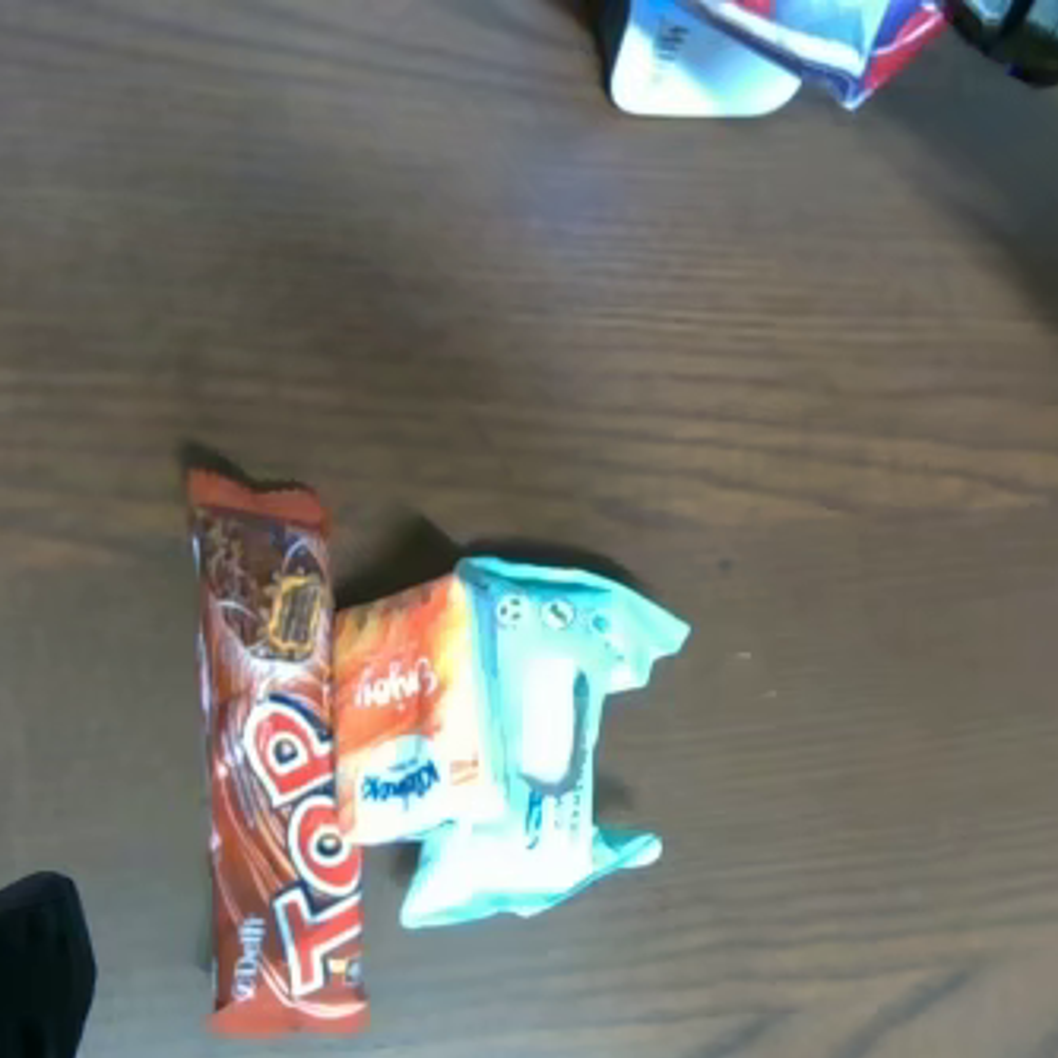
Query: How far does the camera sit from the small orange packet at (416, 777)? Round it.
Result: ~12 in
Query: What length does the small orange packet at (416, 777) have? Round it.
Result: ~3 in
